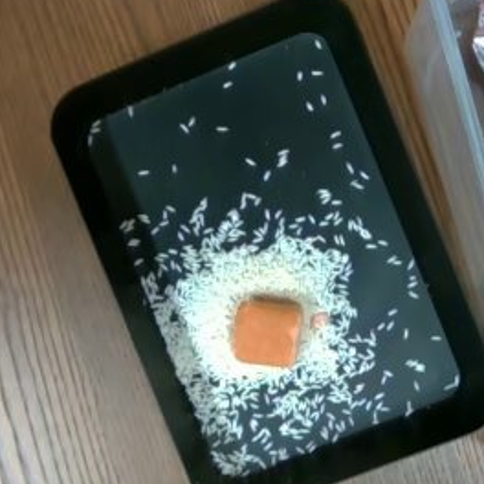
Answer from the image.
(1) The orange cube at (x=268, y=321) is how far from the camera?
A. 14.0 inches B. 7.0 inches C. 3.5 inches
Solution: A
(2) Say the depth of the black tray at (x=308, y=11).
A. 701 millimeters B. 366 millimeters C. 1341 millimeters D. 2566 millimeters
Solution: B
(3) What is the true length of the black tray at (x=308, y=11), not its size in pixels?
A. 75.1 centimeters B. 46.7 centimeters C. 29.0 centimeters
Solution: C
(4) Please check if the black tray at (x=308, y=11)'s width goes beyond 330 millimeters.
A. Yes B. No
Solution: B
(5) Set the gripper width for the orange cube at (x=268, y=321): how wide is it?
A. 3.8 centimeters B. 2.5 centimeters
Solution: A
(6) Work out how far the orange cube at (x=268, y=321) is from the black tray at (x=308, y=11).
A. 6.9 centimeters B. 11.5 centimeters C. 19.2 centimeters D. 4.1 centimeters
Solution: C
